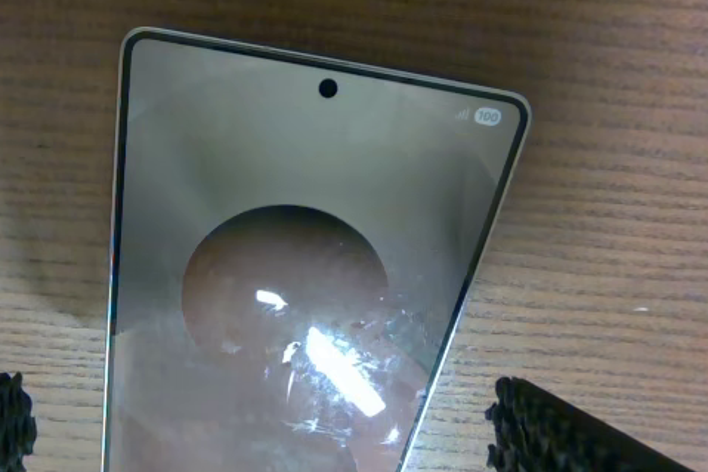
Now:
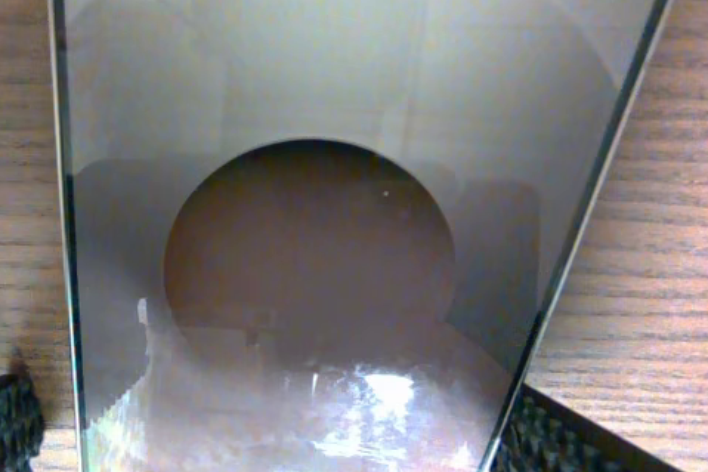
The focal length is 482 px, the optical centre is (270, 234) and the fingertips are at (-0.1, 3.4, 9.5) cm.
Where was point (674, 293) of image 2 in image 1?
[551, 320]
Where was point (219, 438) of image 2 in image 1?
[212, 417]
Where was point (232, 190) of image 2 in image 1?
[234, 236]
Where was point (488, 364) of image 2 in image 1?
[413, 367]
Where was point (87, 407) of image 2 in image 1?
[115, 385]
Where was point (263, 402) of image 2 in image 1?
[248, 389]
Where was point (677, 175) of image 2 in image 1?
[549, 236]
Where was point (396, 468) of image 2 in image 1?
[344, 443]
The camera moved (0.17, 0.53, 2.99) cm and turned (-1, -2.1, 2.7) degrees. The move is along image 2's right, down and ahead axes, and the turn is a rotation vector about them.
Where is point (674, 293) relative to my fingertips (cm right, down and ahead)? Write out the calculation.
In image 1: (551, 320)
Lens distortion: small
Without the rotation = (551, 320) rotated by (1, 2.1, -2.7) degrees = (578, 299)
Parallax in x = 578 − 674 = -96 px
Pixels from centre = 578 − 270 = 308 px
Depth = (focal length × move right − pixels from centre × move ahead) / parallax = (482 × 0.17 − 308 × 2.99) / (-96) = (81.94 − 920.92) / (-96) = -838.98 / (-96) = 8.7 cm
Right of the camera = (x − centre x) × depth / focal length = (674 − 270) × 8.7 / 482 = 7.3 cm
Down from the camera = (y − centre y) × depth / focal length = (293 − 234) × 8.7 / 482 = 1.1 cm
Offset = (right, down, depth) − fingertips = (7.3, 1.1, 8.7) − (-0.1, 3.4, 9.5) = (7.4, -2.3, -0.8) cm
Would closing now pinch that exact spot? no
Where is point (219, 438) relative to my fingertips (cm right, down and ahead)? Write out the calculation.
In image 1: (212, 417)
Lens distortion: small
Without the rotation = (212, 417) rotated by (1, 2.1, -2.7) degrees = (239, 409)
Parallax in y = 409 − 438 = -29 px
Pixels from centre = 409 − 234 = 175 px
Depth = (focal length × move down − pixels from centre × move ahead) / parallax = (482 × 0.53 − 175 × 2.99) / (-29) = (255.46 − 523.25) / (-29) = -267.79 / (-29) = 9.2 cm
Right of the camera = (x − centre x) × depth / focal length = (219 − 270) × 9.2 / 482 = -1.0 cm
Down from the camera = (y − centre y) × depth / focal length = (438 − 234) × 9.2 / 482 = 3.9 cm
Offset = (right, down, depth) − fingertips = (-1.0, 3.9, 9.2) − (-0.1, 3.4, 9.5) = (-0.9, 0.5, -0.3) cm
Would closing now pinch that exact spot? yes
